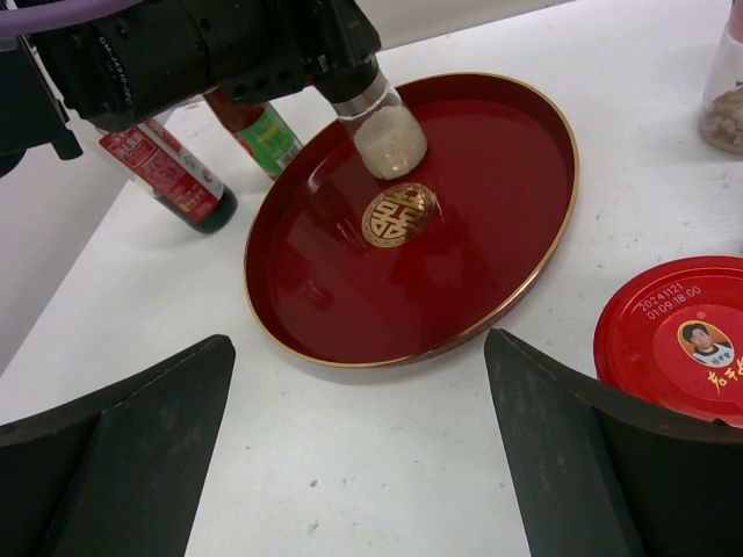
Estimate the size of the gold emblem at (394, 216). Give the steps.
Physical span ≈ 7.0 cm
Opposite edges: (366, 238), (430, 190)
Span in pixels = sqrt((430 - 366)^2 + (238 - 190)^2) = 80 px
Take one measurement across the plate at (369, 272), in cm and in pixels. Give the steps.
Physical span ≈ 29.0 cm
Opposite edges: (253, 311), (574, 137)
Span in pixels = sqrt((574 - 253)^2 + (311 - 137)^2) = 365 px
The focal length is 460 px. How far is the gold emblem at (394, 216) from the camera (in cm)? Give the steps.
Depth = focal length * physical span / span in pixels = 460 * 7.0 / 80 = 40.2 cm
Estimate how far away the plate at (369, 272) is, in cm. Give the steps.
Depth = focal length * physical span / span in pixels = 460 * 29.0 / 365 = 36.5 cm
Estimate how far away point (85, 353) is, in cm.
52.9
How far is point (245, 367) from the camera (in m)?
0.400
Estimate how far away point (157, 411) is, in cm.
9.8
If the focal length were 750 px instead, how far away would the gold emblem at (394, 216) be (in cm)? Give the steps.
Depth = focal length * physical span / span in pixels = 750 * 7.0 / 80 = 65.6 cm
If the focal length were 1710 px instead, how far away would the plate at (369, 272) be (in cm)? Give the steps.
Depth = focal length * physical span / span in pixels = 1710 * 29.0 / 365 = 135.9 cm
